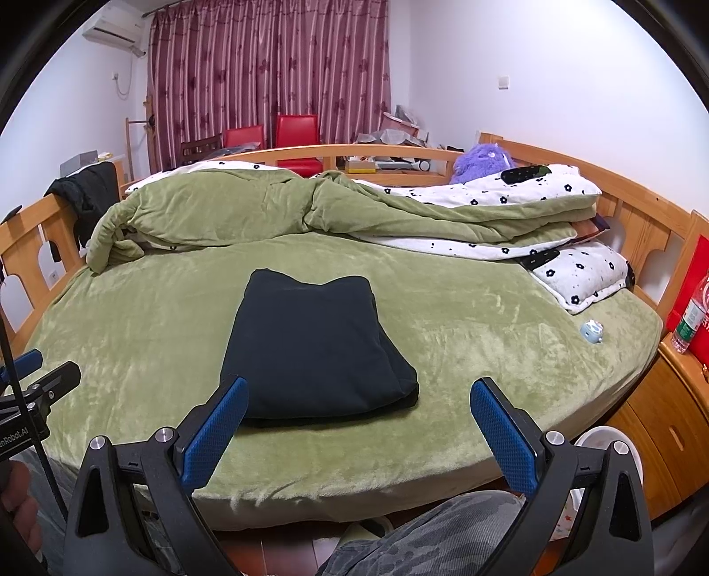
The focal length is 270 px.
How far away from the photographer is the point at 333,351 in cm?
37.4

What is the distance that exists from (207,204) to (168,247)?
0.665 ft

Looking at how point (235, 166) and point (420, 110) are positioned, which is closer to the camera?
point (235, 166)

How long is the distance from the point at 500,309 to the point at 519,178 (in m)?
0.548

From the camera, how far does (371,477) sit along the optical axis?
28.6 cm

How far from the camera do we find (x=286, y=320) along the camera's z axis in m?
0.417

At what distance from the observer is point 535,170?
0.743 meters

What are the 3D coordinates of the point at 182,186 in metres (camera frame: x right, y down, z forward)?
(-0.634, -0.414, 0.762)

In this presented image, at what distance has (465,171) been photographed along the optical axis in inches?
45.41

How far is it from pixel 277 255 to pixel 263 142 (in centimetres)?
181.5

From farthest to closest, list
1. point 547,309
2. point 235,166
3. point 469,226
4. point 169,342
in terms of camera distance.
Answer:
point 235,166 > point 469,226 > point 547,309 > point 169,342

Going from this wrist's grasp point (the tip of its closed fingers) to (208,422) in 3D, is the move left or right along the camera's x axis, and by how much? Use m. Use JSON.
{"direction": "left", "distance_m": 0.052}

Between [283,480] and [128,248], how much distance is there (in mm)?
959

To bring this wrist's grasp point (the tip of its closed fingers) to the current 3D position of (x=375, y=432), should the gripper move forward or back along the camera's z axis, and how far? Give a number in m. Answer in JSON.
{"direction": "forward", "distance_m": 0.199}

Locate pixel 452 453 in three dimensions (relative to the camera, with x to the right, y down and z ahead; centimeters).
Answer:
(12.2, 20.0, 30.6)

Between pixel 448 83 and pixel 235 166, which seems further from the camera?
pixel 448 83

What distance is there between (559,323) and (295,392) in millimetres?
567

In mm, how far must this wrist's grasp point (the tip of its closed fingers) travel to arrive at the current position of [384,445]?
238

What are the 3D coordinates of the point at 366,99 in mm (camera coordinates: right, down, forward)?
(56, -1887, 2043)

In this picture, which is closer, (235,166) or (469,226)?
(469,226)

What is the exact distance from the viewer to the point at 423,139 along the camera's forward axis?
1.985 m

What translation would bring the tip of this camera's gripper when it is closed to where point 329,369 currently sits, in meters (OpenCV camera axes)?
(-0.041, 0.051, 0.220)

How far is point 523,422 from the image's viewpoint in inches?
2.99

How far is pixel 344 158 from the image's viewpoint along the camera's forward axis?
1.833 m

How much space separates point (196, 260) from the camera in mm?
716

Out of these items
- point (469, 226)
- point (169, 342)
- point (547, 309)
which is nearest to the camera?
point (169, 342)

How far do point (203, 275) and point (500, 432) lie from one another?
2.448 feet
